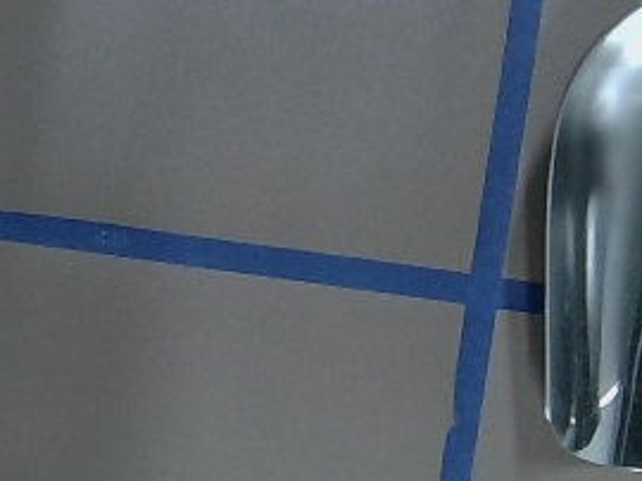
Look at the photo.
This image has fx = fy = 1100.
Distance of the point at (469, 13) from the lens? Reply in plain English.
36.9 centimeters.
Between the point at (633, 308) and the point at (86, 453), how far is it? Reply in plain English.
Roughly 17.4 centimeters.
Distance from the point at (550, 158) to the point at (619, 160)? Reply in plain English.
Estimated: 3.0 centimeters.
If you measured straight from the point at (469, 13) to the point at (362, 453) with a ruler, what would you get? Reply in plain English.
Around 14.5 centimeters, point to point.
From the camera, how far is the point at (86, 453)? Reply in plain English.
It's about 34.5 centimeters away.
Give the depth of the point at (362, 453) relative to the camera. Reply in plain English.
It's about 35.4 centimeters away.
